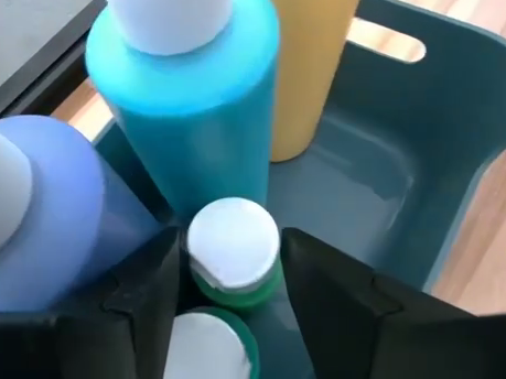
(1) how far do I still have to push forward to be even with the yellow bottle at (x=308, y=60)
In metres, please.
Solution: 0.047
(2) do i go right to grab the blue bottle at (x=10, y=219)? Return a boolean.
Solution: False
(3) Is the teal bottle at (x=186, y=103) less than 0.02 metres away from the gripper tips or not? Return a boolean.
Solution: False
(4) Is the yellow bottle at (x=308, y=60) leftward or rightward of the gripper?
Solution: right
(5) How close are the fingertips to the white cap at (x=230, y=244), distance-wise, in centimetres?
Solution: 0.5
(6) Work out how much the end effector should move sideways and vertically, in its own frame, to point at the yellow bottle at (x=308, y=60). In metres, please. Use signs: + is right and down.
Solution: [0.031, -0.053]
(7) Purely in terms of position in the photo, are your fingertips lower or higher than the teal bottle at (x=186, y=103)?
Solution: Lower
